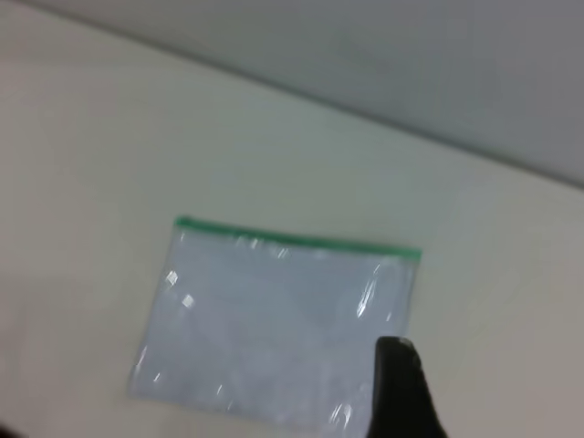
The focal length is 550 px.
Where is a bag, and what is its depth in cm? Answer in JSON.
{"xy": [274, 319], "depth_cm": 66.8}
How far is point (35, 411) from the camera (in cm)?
66.2
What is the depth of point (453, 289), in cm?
66.0
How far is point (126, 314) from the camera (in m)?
0.692
